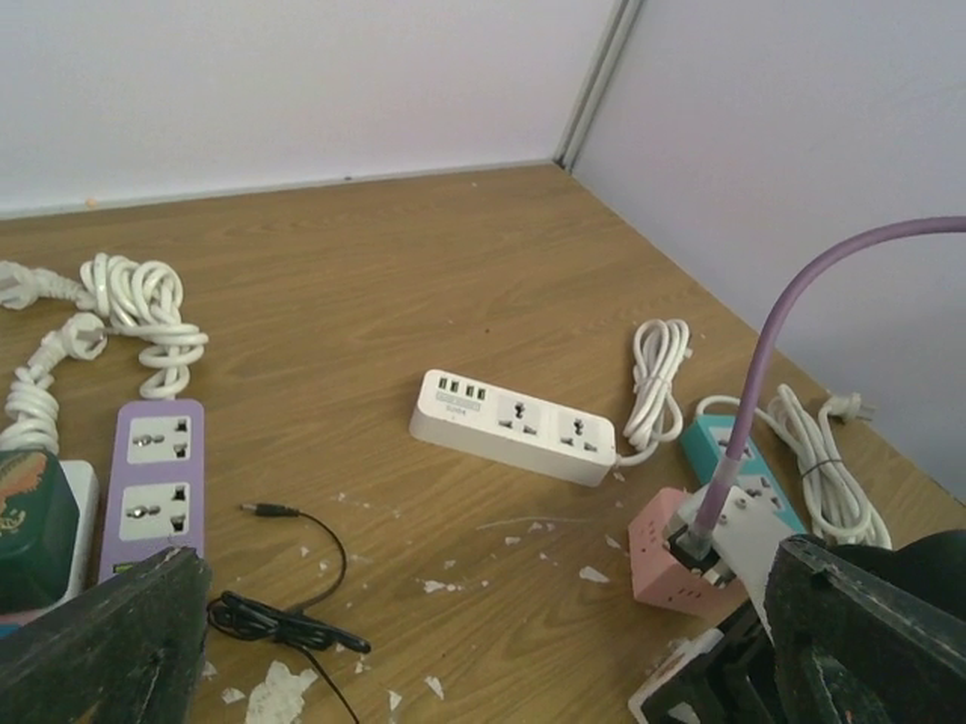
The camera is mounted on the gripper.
If you edit the photo so the white power strip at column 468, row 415 and the dark green adapter trade places, would the dark green adapter then be on the right or left of the white power strip?
Answer: right
If the dark green adapter and the white power strip traded places in a tray, with the dark green adapter moving to where the white power strip is, which way in the image would the dark green adapter move, left or right?
Answer: right
Dragging both straight at the camera, does the dark green adapter reach it before the white power strip?
Answer: yes
If a sonar at the camera pinged, whose echo would come back last, the dark green adapter or the white power strip?
Answer: the white power strip
